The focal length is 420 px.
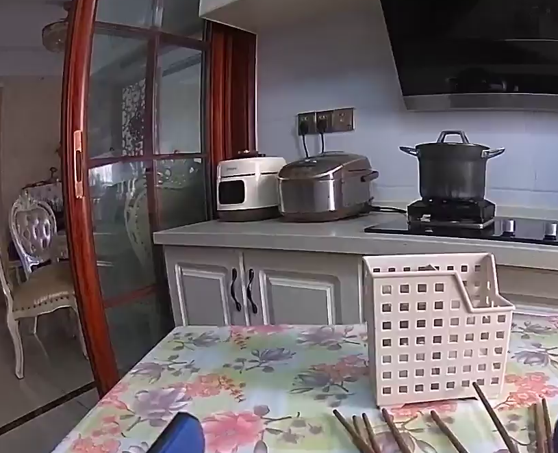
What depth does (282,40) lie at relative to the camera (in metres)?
1.759

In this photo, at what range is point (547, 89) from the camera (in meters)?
1.048

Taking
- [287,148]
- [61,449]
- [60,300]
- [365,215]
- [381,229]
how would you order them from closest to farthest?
[61,449]
[381,229]
[365,215]
[287,148]
[60,300]

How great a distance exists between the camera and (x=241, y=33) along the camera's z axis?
1822 mm

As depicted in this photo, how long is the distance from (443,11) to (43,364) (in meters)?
2.857

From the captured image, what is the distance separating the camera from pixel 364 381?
1.523 feet

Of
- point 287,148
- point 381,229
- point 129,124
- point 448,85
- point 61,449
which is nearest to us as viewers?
point 61,449

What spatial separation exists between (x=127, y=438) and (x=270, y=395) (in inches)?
6.79

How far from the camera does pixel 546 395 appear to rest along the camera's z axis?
1.212ft

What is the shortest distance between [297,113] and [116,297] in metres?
1.024

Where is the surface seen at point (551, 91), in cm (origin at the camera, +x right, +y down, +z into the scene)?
(78.4, -45.0, 104.3)

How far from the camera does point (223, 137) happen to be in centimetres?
187.1

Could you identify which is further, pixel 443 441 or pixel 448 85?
pixel 448 85

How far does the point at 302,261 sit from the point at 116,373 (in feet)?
2.786

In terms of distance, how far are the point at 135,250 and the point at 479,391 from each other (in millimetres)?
1447

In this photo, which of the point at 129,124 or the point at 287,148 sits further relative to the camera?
the point at 287,148

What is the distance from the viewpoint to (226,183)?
150.4 centimetres

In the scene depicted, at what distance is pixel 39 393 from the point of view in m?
1.984

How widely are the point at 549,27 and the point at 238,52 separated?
131.3cm

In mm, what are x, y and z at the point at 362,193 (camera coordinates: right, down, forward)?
(274, -110, 1389)

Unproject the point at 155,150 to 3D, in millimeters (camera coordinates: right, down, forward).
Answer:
(-506, -314, 1641)

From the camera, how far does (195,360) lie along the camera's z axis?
57.2 cm

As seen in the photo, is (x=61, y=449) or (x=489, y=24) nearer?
(x=61, y=449)
